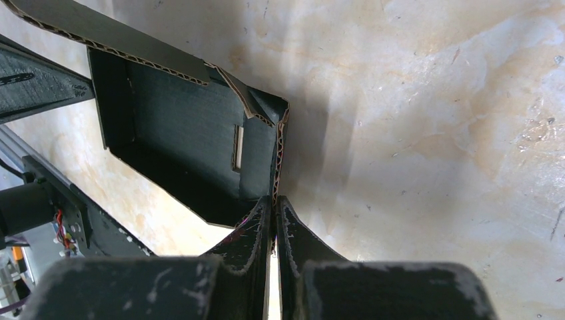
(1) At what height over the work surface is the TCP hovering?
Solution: 1.7 cm.
